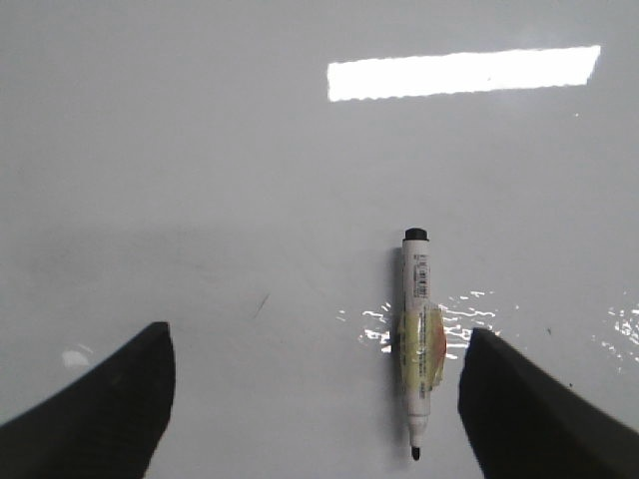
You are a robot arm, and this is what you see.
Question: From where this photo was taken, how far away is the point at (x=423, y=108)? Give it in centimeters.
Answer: 32.7 centimeters.

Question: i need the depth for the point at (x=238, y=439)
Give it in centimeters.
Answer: 29.8 centimeters.

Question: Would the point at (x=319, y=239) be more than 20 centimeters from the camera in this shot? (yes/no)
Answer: Yes.

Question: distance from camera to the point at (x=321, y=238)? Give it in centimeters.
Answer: 31.4 centimeters.

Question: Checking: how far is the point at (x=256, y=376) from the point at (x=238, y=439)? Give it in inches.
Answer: 1.5 inches.

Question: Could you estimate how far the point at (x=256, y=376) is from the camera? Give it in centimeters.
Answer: 30.2 centimeters.

